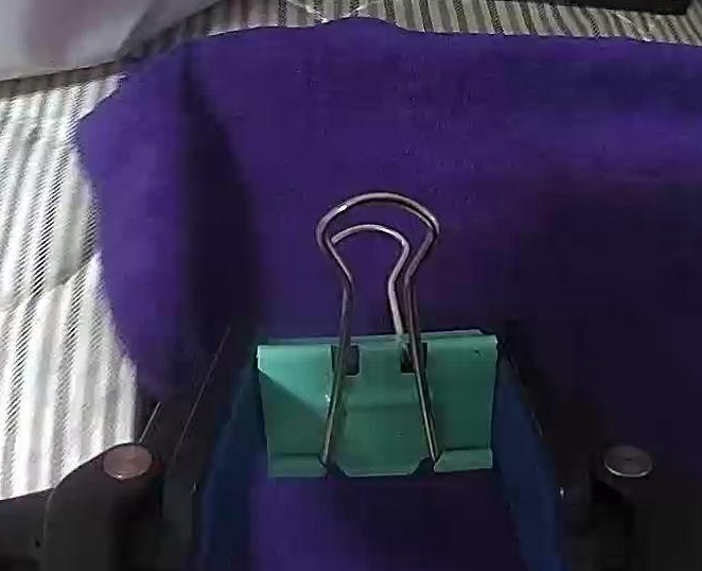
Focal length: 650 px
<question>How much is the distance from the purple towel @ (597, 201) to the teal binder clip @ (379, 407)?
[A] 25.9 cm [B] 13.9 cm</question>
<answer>[B] 13.9 cm</answer>
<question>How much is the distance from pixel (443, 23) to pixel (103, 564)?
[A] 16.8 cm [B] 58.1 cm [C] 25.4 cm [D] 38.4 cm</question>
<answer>[C] 25.4 cm</answer>
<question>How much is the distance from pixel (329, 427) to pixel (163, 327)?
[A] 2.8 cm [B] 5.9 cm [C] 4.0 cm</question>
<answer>[B] 5.9 cm</answer>
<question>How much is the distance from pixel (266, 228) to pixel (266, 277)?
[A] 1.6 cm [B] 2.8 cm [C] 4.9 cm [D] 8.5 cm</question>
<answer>[A] 1.6 cm</answer>
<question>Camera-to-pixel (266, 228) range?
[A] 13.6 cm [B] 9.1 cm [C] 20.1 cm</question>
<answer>[C] 20.1 cm</answer>
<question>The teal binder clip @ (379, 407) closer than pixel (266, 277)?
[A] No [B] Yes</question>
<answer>[B] Yes</answer>
